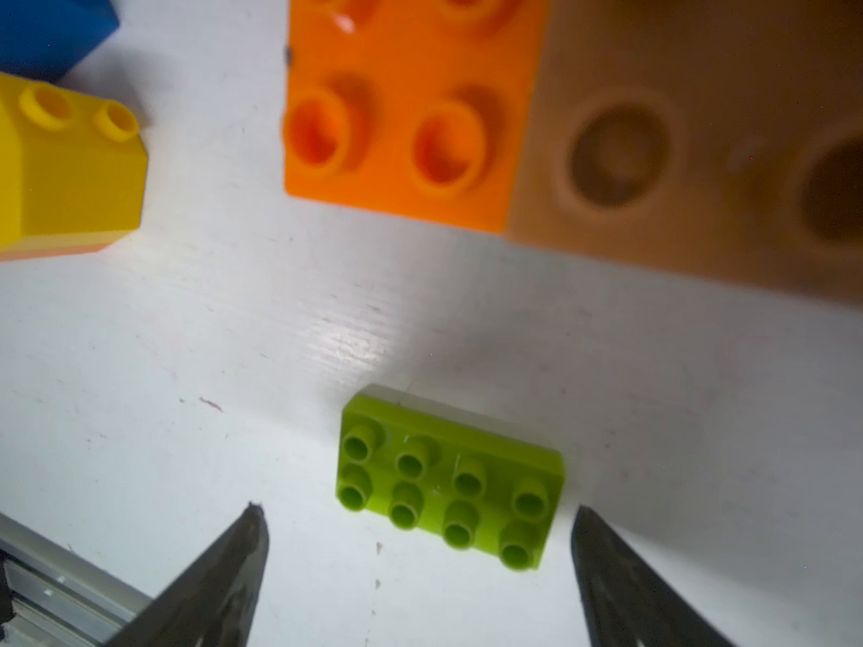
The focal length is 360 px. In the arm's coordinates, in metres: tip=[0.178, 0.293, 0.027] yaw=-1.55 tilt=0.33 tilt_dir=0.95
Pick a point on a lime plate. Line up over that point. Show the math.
Lime plate: pixel (451, 492)
Going straight down, the gripper lands at: (421, 507)
Offset right in the image ≈ 0.008 m
Offset up in the image ≈ 0.005 m
Image right, in the arm's axes = (cos(yaw), sin(yaw)) = (cos(-1.55), sin(-1.55)) = (0.021, -1.000)
Image up, in the arm's axes = (-sin(yaw), cos(yaw)) = (1.000, 0.021)
Move = offset right × image right + offset up × image up = 0.008 × (0.021, -1.000) + 0.005 × (1.000, 0.021) = (0.005, -0.008) m
Target = tip + move = (0.178, 0.293) + (0.005, -0.008) = (0.183, 0.285) m
Distance to move = √(0.005² + (-0.008)²) = 0.009 m
Lined up already (within 0.02 m)? 0.009 < 0.02, so yes
